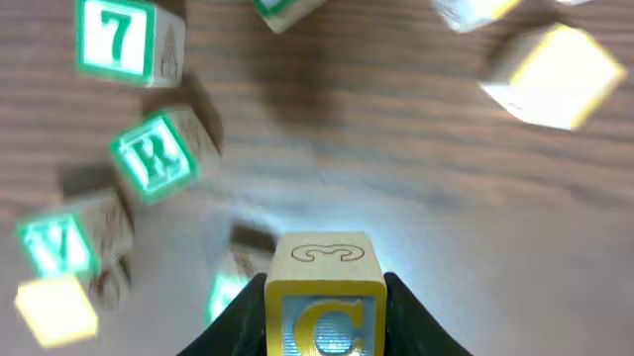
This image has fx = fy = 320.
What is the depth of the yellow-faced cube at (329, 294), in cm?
7.4
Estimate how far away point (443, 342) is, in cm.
5.8
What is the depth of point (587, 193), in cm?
17.6
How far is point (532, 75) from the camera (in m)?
0.129
